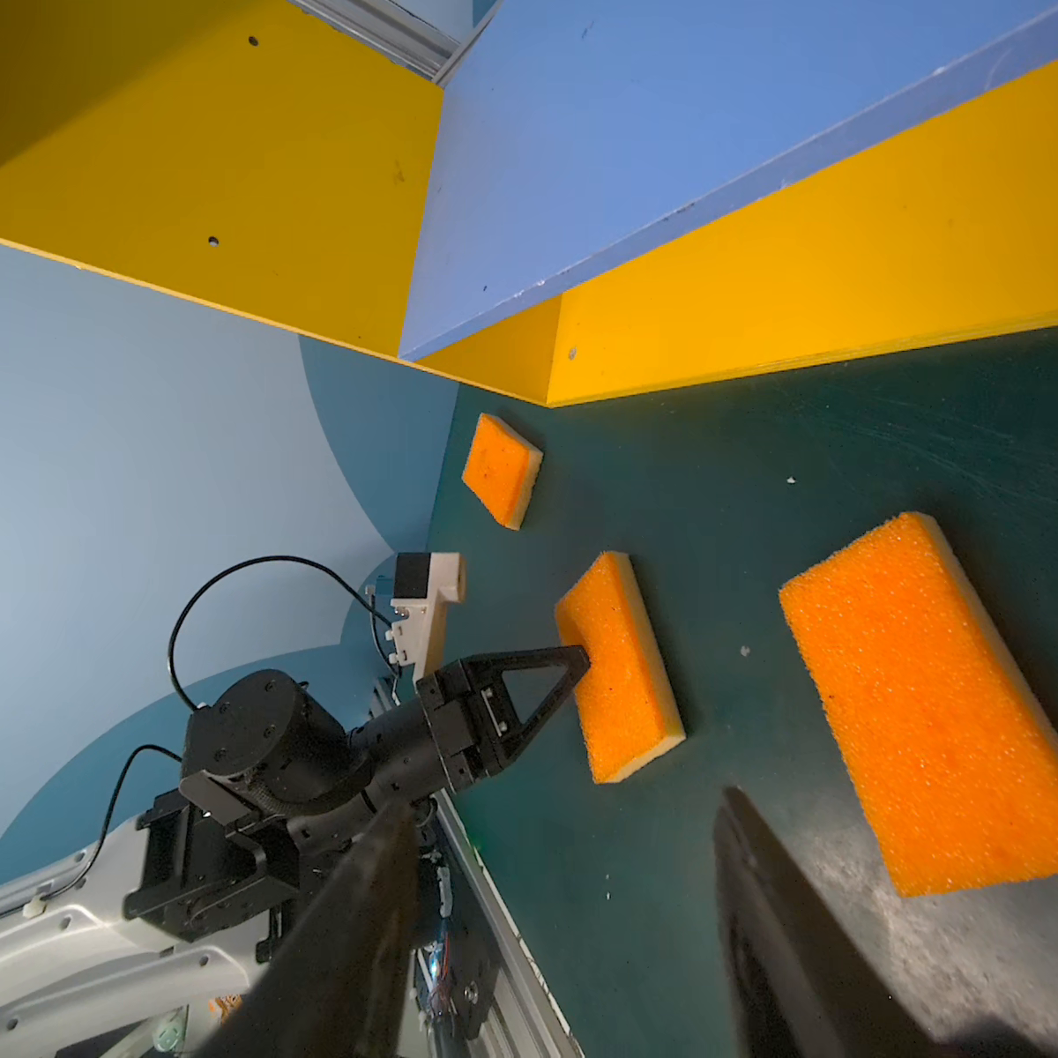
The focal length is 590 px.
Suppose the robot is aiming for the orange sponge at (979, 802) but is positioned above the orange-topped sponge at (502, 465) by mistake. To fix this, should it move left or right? Right.
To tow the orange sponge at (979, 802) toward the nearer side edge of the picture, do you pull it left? No.
